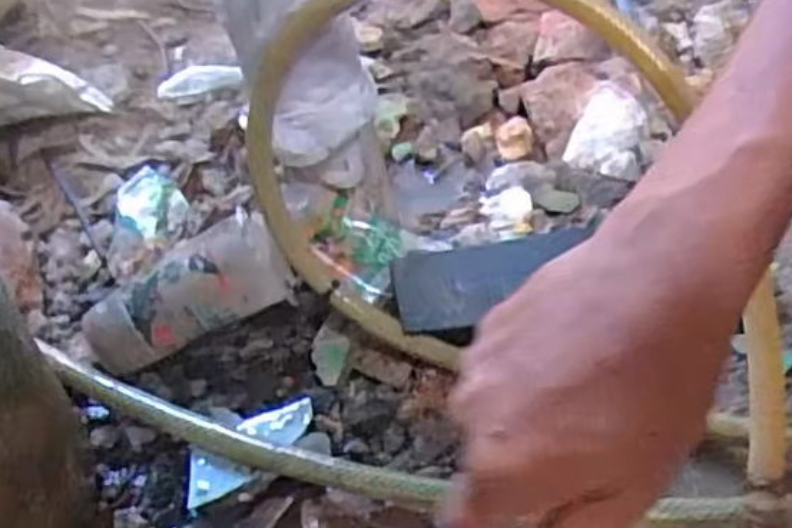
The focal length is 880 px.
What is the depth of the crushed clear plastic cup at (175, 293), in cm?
69.1
